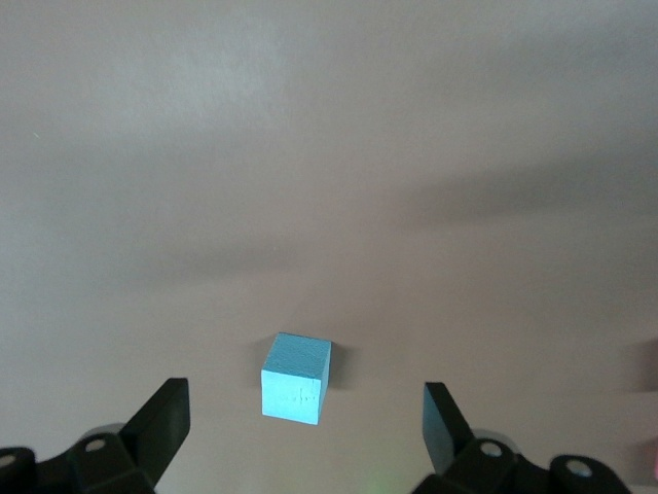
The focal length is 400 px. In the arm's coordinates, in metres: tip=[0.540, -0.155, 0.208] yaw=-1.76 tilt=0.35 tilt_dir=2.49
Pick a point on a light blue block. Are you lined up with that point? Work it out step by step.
Light blue block: pixel (295, 369)
Going straight down, the gripper lands at: (357, 228)
Offset right in the image ~ -0.055 m
Offset up in the image ~ -0.130 m
Image right, in the arm's axes = (cos(yaw), sin(yaw)) = (cos(-1.76), sin(-1.76)) = (-0.188, -0.982)
Image up, in the arm's axes = (-sin(yaw), cos(yaw)) = (0.982, -0.188)
Move = offset right * image right + offset up * image up = -0.055 * (-0.188, -0.982) + (-0.130) * (0.982, -0.188) = (-0.117, 0.078) m
Goal = tip + move = (0.540, -0.155) + (-0.117, 0.078) = (0.423, -0.077) m
Distance to move = sqrt((-0.117)**2 + 0.078**2) = 0.141 m
Lined up (within 0.02 m)? 0.141 >= 0.02, so no
